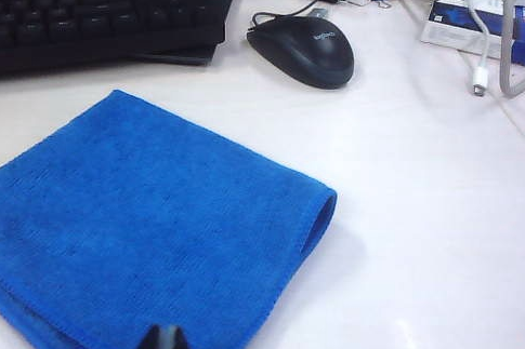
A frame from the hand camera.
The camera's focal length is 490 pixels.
The horizontal offset in the image from the tool tip to the black computer mouse at (301, 50) is 0.076 m right.
The forward distance from the fingertips along the gripper's pointing direction to the black keyboard at (33, 7) is 0.337 m.
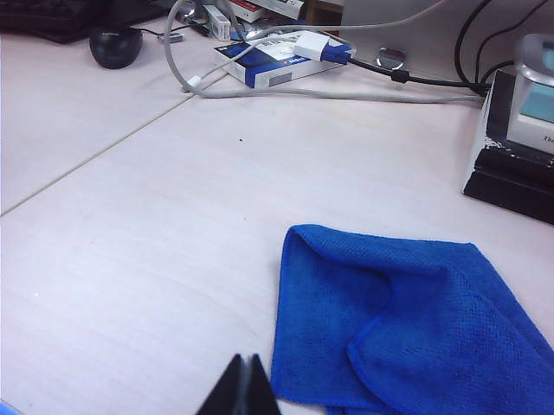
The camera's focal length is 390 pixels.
The horizontal offset in the image from the tool tip to the soft bright blue microfibre rag at (407, 328) is 0.081 m right.
The forward distance from the fingertips along the gripper's pointing direction to the soft bright blue microfibre rag at (407, 328) is 0.100 m.
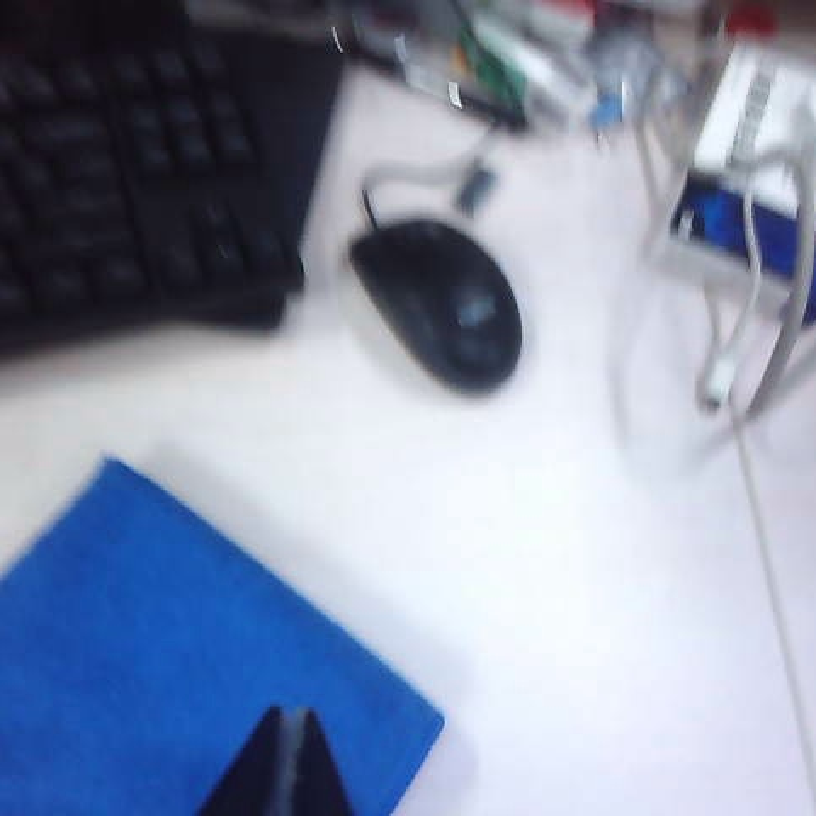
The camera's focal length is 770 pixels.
The horizontal offset in the image from the tool tip to the rag at (133, 665) is 0.078 m left.
The forward distance from the fingertips along the gripper's pointing direction to the rag at (133, 665) is 0.140 m.
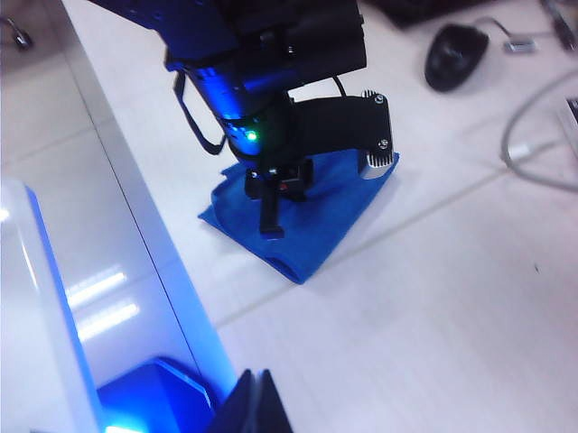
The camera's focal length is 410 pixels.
The horizontal offset in the image from the tool tip to the rag at (316, 225) is 0.025 m right.
The forward distance from the fingertips along the gripper's pointing direction to the rag at (316, 225) is 0.276 m.
